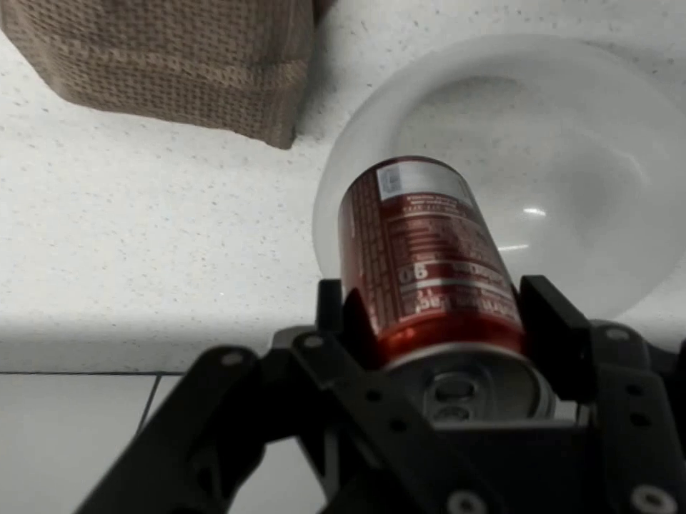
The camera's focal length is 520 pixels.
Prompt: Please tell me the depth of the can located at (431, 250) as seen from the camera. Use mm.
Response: 150mm

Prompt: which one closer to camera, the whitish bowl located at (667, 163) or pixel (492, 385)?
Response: pixel (492, 385)

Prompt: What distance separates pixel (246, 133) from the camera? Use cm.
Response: 30.2cm

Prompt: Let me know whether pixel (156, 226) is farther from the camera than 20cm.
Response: yep

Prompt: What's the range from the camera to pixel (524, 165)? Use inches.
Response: 13.8in

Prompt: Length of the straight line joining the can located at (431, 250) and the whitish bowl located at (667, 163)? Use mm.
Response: 176mm

